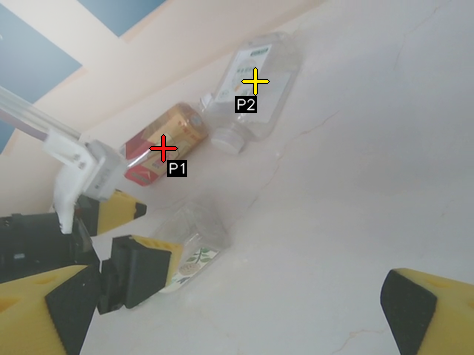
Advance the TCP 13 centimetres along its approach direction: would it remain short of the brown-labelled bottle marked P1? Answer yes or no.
yes

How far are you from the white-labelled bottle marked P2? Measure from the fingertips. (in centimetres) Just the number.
30.1

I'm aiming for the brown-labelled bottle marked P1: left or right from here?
left

